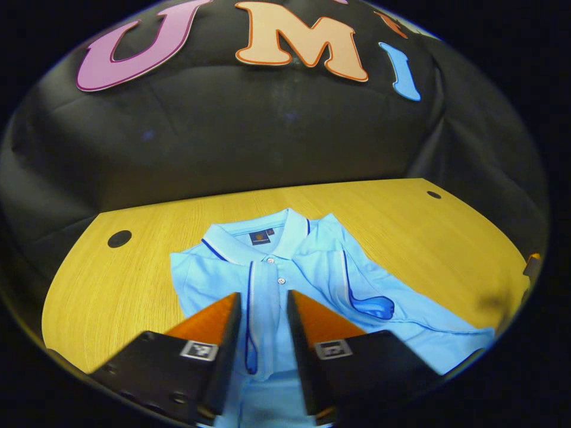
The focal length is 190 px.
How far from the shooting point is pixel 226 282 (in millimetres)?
183

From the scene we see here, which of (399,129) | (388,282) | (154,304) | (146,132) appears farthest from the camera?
(399,129)

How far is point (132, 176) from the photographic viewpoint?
28.7cm

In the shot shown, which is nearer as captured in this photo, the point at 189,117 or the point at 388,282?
the point at 388,282

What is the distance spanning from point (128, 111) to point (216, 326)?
0.41 metres

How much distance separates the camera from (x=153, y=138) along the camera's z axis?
0.874ft

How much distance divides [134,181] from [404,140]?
27.69 inches

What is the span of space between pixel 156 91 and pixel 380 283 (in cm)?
48.8

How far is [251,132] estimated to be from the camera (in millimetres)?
323

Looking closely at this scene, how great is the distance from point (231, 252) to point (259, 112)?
28.3 centimetres

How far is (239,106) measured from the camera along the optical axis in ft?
0.94

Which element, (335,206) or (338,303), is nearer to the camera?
(338,303)

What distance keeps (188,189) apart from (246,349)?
0.34 m

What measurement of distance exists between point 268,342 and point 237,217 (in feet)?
0.75

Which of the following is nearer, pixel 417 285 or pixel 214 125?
pixel 417 285

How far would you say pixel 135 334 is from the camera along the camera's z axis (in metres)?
0.11

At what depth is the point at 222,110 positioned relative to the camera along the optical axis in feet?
0.93

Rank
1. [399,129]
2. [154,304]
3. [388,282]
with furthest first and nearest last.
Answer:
1. [399,129]
2. [388,282]
3. [154,304]

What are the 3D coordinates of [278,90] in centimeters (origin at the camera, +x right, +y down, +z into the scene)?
(-0.6, -26.5, 28.9)

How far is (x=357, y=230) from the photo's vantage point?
0.961 ft

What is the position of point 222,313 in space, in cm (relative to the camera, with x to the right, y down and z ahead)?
(-3.9, 7.3, 10.2)

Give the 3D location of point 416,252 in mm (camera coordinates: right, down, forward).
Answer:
(211, 66, 245)

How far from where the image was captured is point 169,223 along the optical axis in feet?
0.92
